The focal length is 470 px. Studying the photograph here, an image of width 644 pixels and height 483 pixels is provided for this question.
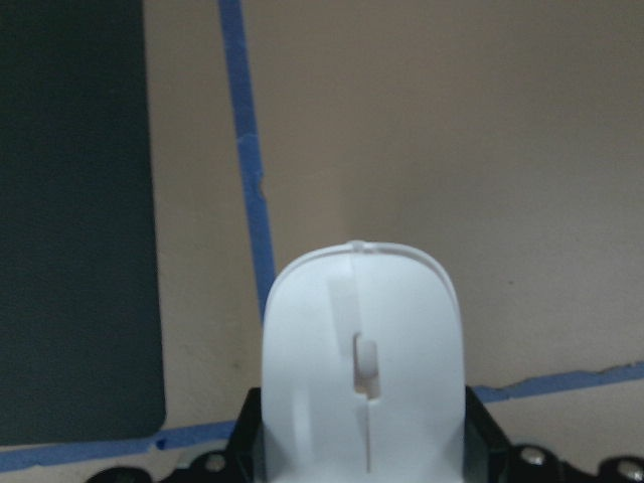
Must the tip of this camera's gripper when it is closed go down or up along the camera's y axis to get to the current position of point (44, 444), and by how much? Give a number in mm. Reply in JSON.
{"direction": "down", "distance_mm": 37}

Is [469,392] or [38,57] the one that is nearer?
[469,392]

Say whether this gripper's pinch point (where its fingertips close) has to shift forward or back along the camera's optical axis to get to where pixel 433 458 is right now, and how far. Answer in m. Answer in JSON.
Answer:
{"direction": "back", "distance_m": 0.033}

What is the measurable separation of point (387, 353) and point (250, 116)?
0.134 metres

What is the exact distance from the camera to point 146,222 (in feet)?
0.697

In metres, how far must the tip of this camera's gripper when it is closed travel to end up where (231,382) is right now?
0.085

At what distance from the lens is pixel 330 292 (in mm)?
124

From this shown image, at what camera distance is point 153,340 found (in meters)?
0.218

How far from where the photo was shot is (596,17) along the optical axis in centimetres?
23.0

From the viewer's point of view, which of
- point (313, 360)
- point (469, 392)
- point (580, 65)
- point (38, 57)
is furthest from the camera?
point (580, 65)

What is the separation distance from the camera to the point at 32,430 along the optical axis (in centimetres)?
21.5

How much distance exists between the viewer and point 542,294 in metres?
0.238

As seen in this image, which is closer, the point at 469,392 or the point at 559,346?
the point at 469,392

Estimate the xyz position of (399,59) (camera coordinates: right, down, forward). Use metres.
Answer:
(0.036, -0.086, 0.221)

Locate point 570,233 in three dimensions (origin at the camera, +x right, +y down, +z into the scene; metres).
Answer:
(0.125, -0.004, 0.238)

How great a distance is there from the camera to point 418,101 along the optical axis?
0.732 feet

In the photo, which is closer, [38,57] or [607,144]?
[38,57]

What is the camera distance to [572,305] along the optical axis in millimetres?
240

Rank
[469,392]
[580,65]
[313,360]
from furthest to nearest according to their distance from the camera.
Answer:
[580,65] → [469,392] → [313,360]

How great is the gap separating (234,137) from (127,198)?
56 millimetres

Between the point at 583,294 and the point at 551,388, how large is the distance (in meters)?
0.052

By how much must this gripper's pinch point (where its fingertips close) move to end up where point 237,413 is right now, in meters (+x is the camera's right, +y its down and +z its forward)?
(-0.053, 0.025, 0.065)

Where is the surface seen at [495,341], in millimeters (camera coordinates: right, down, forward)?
(87, 51, 237)

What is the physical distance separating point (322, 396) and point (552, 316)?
165 mm

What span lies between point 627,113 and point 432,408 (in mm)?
199

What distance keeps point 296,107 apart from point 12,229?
138mm

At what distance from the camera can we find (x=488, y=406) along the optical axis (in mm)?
239
